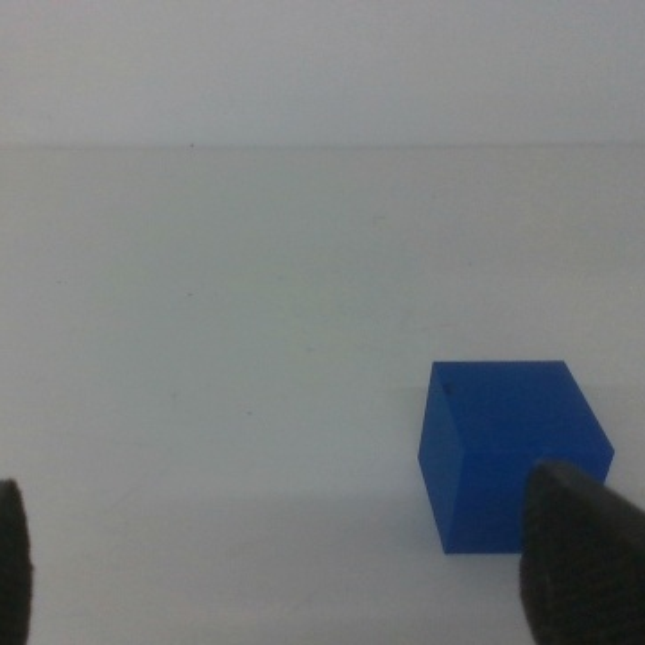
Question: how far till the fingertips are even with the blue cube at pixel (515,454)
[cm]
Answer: 13.3

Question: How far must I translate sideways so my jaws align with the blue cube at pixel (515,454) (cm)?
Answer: right: 8.1

